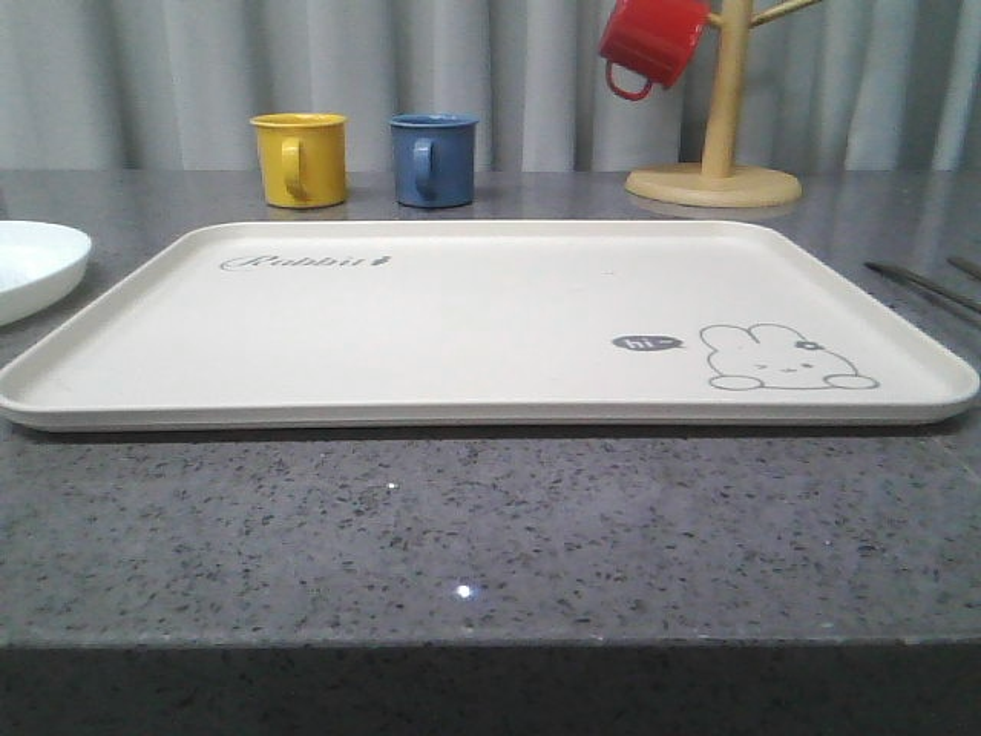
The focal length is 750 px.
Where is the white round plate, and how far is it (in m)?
(42, 262), 0.472 m
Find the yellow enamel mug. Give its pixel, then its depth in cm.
(304, 155), 59.1 cm
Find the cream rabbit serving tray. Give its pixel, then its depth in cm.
(836, 345), 34.7 cm
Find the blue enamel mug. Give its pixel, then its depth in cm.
(436, 157), 59.7 cm
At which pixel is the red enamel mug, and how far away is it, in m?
(653, 40), 0.610 m
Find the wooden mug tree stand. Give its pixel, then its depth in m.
(719, 181), 0.666 m
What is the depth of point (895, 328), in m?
0.34
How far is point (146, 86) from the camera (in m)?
0.81
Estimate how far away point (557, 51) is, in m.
0.73
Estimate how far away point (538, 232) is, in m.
0.51
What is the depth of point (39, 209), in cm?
78.7
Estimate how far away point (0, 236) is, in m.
0.48
